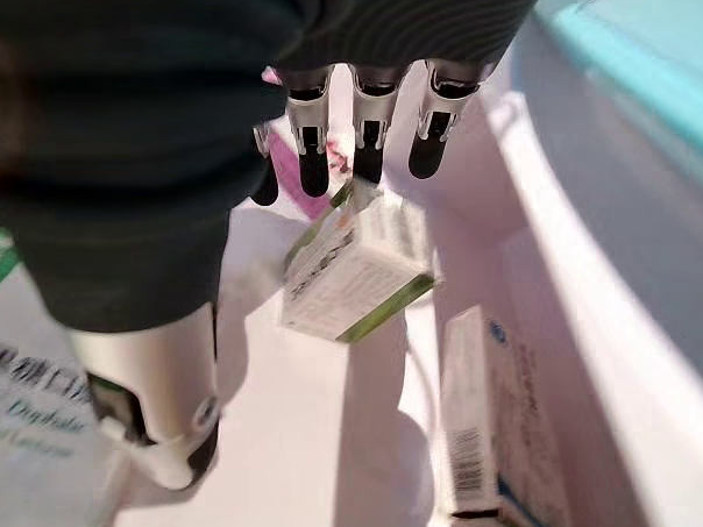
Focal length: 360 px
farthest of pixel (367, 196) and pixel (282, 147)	pixel (282, 147)
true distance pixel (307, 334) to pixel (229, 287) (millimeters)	40
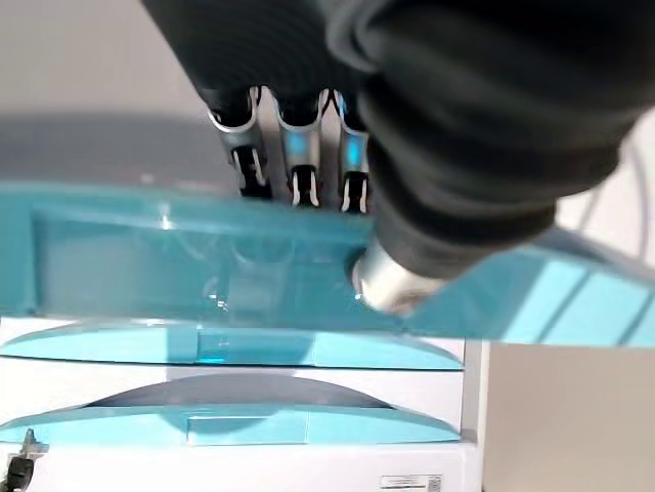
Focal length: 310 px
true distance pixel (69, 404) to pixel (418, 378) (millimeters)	245
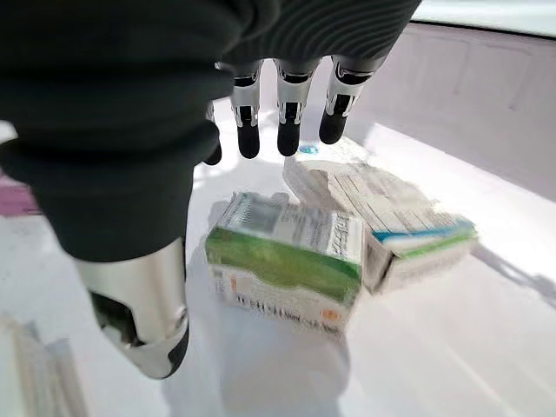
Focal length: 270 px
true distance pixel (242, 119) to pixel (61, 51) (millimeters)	104
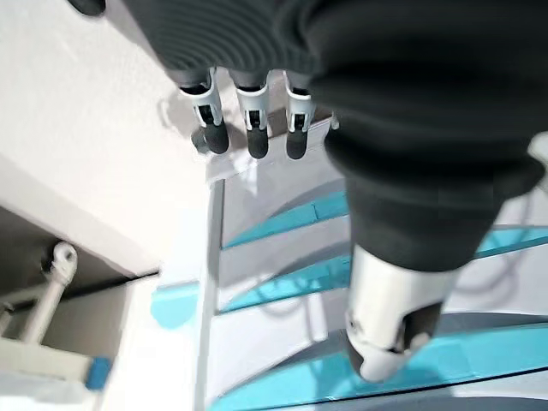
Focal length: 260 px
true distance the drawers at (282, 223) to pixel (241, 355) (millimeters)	190
